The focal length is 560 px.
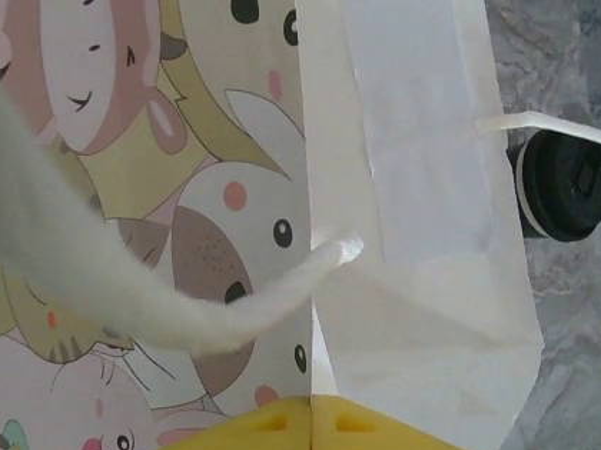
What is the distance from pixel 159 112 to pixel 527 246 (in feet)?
1.72

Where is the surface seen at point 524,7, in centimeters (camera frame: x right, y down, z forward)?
(25.1, -24.3, 62.1)

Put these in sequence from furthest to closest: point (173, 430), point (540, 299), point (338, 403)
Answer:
point (540, 299), point (173, 430), point (338, 403)

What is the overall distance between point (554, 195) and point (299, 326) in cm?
35.9

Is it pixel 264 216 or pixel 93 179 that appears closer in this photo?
pixel 264 216

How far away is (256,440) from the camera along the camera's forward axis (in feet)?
0.24

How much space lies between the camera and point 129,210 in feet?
0.37

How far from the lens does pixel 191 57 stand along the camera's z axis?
102 millimetres

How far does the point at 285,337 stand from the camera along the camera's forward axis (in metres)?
0.10

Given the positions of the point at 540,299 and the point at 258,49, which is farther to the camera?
the point at 540,299

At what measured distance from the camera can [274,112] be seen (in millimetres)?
94

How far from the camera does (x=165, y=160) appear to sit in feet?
0.35

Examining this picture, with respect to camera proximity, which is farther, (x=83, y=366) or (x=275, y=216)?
(x=83, y=366)

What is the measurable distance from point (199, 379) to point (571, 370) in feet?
1.85

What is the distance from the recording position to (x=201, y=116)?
102 mm

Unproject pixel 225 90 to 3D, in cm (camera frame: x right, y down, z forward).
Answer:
(-1.3, -2.4, 9.9)

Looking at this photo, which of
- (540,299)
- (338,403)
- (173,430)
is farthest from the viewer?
(540,299)

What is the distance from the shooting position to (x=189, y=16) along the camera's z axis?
0.332 ft

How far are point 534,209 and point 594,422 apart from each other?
1.013 feet

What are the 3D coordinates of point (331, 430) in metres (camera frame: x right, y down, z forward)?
(0.004, 0.028, 0.077)

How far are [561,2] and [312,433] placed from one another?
0.73 metres

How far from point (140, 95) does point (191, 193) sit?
0.02m

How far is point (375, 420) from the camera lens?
8.0cm
